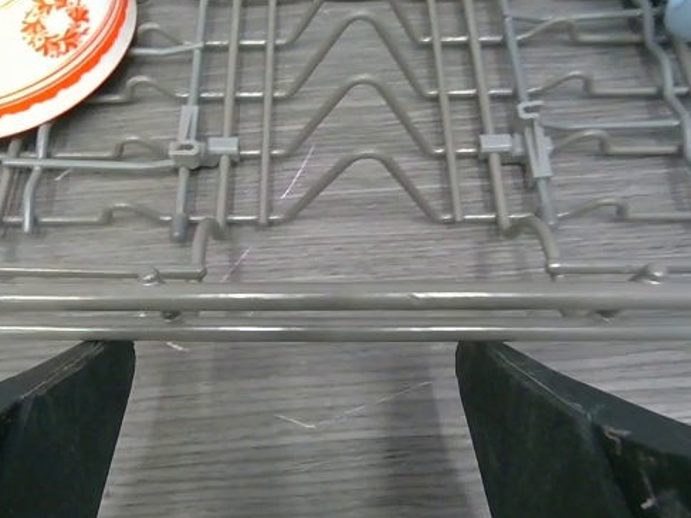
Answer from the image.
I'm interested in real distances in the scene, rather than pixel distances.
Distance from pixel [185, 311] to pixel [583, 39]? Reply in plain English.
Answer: The distance separating pixel [583, 39] and pixel [185, 311] is roughly 21.5 cm.
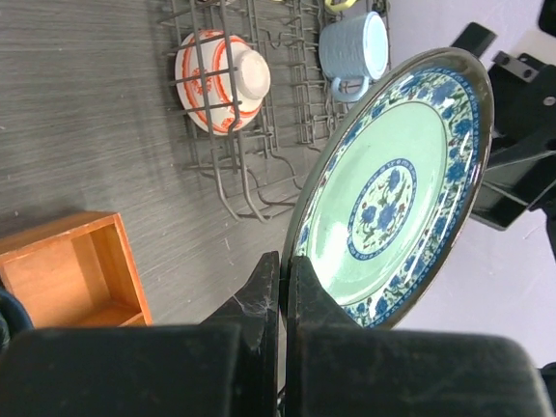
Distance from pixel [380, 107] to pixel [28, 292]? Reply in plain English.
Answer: The distance separating pixel [28, 292] and pixel [380, 107] is roughly 29.0 cm.
